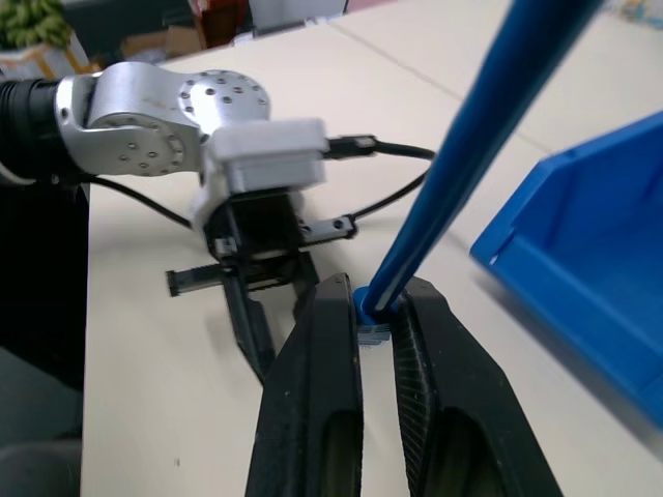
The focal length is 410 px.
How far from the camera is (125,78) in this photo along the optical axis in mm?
231

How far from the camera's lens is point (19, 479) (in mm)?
279

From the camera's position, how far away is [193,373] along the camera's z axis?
240 millimetres

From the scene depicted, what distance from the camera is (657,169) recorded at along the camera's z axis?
26.4cm

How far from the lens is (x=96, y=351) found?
0.848ft

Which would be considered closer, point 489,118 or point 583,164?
point 489,118

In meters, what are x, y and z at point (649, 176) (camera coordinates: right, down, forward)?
(0.212, -0.047, 0.265)

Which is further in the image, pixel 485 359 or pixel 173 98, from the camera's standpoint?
pixel 173 98

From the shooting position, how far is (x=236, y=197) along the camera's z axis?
0.641 ft

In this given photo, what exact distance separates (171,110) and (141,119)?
17 mm

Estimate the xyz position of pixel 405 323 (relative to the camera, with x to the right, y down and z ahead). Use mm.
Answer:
(15, 14, 77)

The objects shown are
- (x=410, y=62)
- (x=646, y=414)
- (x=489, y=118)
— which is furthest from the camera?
(x=410, y=62)

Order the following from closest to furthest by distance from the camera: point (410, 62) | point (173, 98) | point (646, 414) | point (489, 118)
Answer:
1. point (489, 118)
2. point (646, 414)
3. point (173, 98)
4. point (410, 62)

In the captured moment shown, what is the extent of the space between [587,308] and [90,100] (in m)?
0.295

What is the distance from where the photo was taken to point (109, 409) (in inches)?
9.09

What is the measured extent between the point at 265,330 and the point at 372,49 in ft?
1.640

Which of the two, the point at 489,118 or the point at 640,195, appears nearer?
the point at 489,118

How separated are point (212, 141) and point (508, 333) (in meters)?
0.193

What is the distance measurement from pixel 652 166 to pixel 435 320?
273 mm

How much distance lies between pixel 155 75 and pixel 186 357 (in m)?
0.169

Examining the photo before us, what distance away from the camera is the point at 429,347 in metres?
0.068

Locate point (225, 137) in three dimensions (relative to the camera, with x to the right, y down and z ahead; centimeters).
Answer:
(-4.2, -4.6, 17.0)

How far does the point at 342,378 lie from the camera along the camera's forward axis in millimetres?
62
